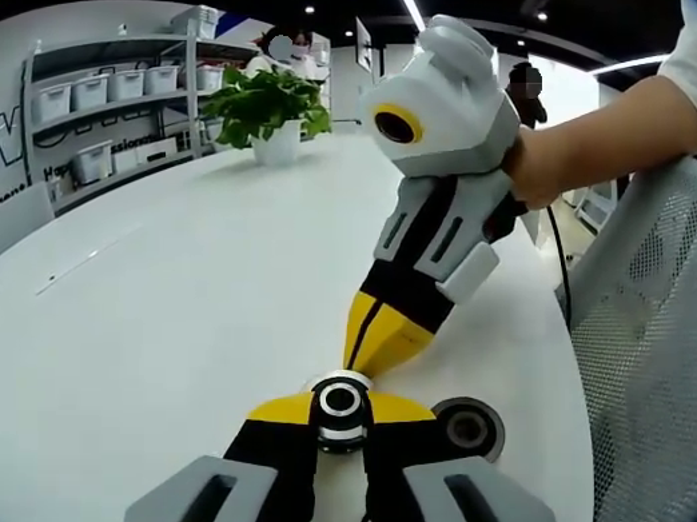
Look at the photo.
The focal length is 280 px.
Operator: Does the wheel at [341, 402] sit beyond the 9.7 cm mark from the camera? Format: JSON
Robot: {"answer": true}
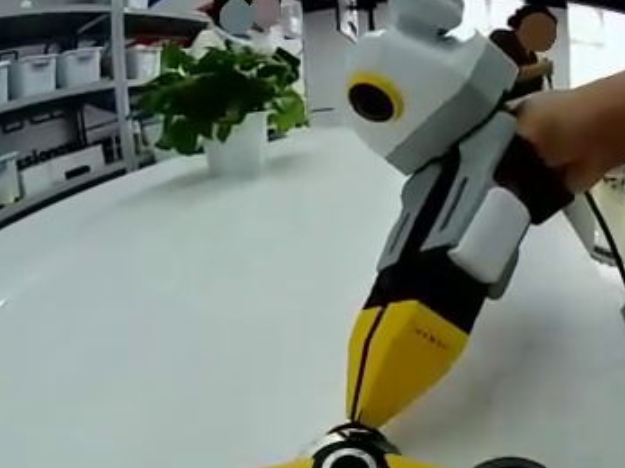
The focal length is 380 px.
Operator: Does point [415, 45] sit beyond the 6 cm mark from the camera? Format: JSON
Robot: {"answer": true}
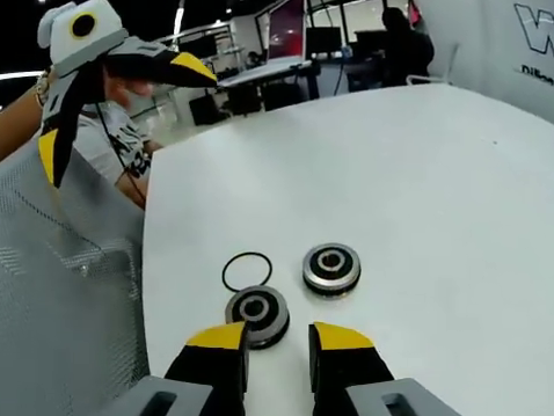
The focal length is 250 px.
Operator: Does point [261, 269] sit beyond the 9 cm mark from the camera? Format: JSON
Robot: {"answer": true}
